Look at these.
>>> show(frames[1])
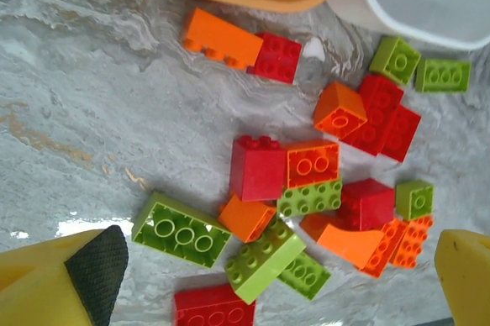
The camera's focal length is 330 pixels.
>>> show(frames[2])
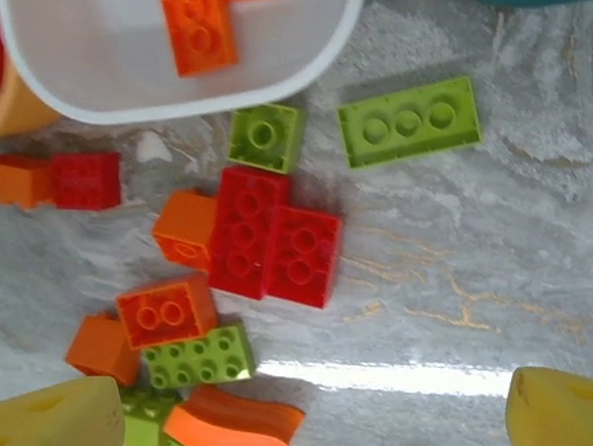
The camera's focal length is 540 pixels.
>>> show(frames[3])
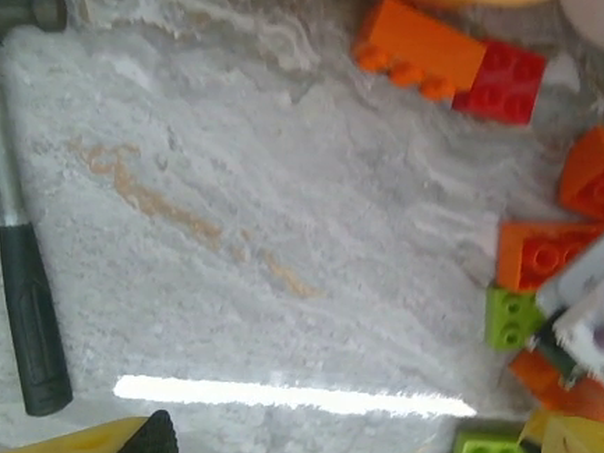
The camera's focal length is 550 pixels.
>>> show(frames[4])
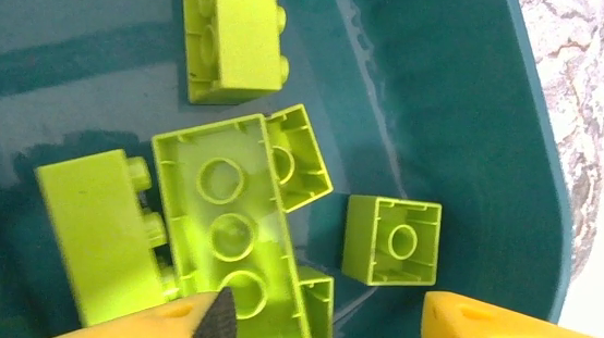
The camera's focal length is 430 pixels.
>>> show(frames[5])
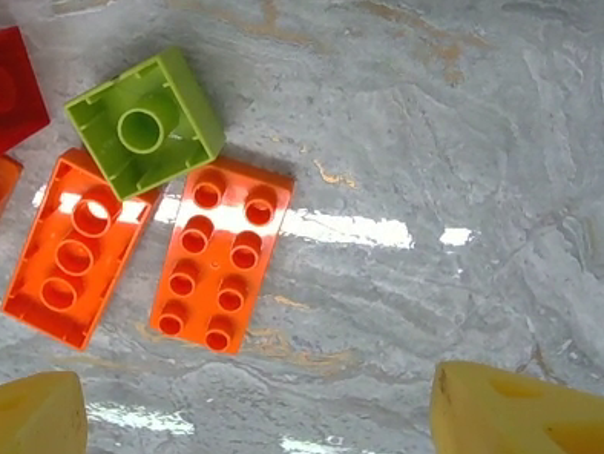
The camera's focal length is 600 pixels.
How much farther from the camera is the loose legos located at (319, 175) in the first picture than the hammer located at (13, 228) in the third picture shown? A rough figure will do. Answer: 6 cm
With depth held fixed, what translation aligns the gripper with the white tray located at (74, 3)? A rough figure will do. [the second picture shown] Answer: left: 12 cm and up: 5 cm
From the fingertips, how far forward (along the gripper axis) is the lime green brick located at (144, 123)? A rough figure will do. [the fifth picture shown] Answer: 9 cm
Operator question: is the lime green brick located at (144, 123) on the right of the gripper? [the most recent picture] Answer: no
